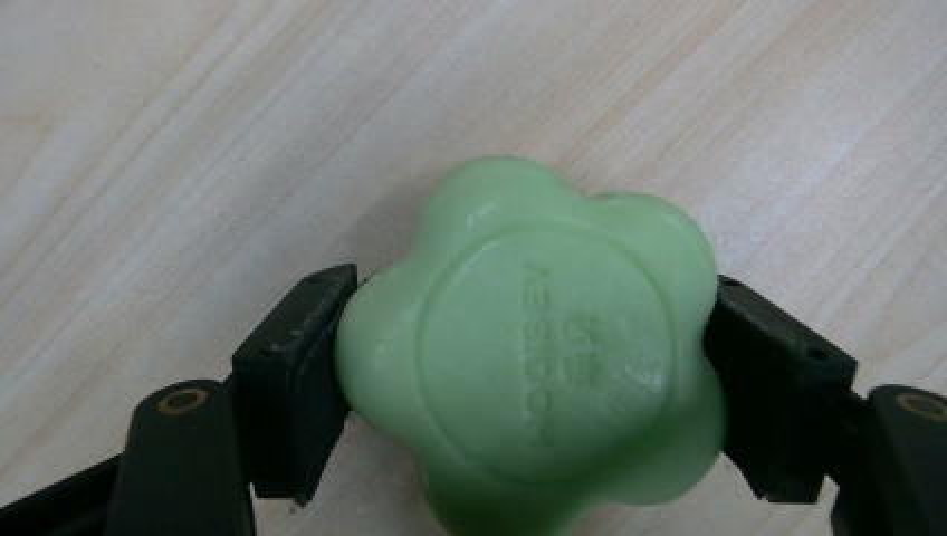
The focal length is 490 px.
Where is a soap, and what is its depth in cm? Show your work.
Pixel: (521, 362)
Edge pixels: (335, 358), (701, 334)
Apparent size = sqrt((701 - 335)**2 + (358 - 334)**2) = 367 px
True size ~ 5.7 cm
Depth = focal length * true size / apparent size = 490 * 5.7 / 367 = 7.6 cm
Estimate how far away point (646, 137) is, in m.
0.11
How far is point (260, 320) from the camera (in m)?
0.11
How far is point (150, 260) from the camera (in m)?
0.11
